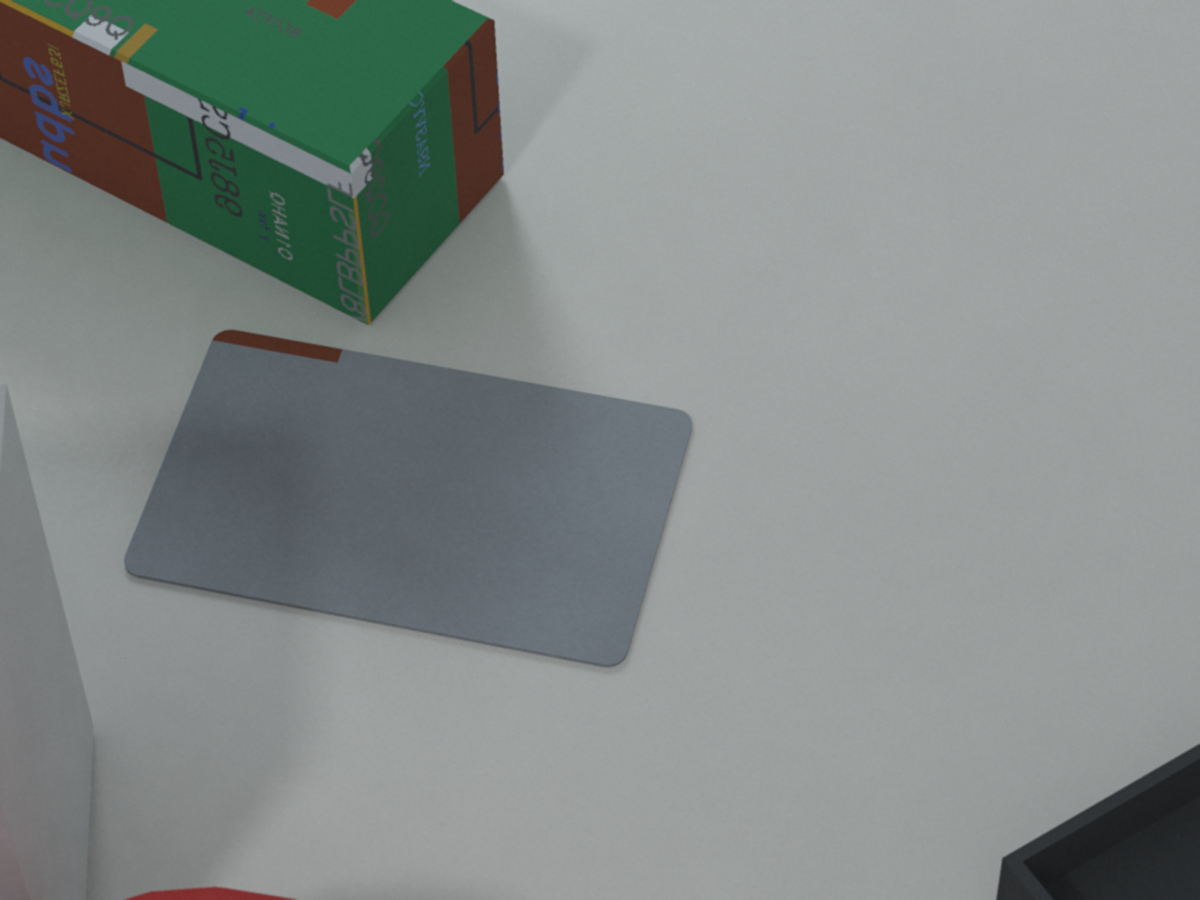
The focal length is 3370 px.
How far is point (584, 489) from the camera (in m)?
0.568
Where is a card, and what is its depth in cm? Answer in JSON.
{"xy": [414, 497], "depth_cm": 56.8}
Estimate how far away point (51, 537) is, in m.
0.565
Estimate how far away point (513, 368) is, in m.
0.585
